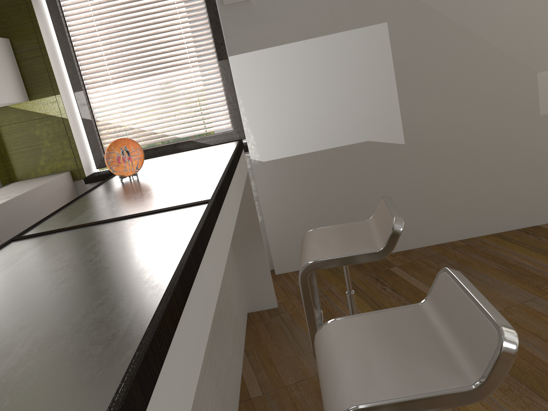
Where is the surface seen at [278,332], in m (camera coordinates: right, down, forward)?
(0.02, 0.76, 2.84)

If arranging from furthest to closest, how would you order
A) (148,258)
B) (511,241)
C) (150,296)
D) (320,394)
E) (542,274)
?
(511,241)
(542,274)
(320,394)
(148,258)
(150,296)

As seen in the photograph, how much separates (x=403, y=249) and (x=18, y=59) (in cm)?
311

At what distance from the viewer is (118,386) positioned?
58 centimetres

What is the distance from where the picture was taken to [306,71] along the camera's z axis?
3273 millimetres

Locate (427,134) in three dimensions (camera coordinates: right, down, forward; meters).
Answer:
(1.10, -0.51, 3.39)

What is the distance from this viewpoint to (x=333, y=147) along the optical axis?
341cm

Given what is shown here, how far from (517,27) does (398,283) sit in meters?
1.91

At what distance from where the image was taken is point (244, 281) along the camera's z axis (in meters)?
3.10

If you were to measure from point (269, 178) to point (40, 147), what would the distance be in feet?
5.59

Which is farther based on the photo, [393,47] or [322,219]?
[322,219]

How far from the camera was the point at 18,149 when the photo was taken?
3508 mm

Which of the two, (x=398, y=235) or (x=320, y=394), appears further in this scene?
(x=320, y=394)

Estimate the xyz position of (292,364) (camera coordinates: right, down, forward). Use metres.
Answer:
(0.10, 0.84, 2.50)

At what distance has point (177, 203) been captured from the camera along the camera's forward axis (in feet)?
5.00

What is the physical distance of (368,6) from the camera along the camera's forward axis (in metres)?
3.17

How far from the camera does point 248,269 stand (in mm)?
3074

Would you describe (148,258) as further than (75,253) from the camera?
No

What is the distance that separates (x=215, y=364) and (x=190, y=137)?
1340 cm

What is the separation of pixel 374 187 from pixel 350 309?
1562 millimetres

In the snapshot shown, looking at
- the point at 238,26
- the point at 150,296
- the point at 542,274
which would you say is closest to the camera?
the point at 150,296

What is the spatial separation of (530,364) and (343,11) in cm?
237

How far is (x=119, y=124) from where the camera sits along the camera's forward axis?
3.67 m
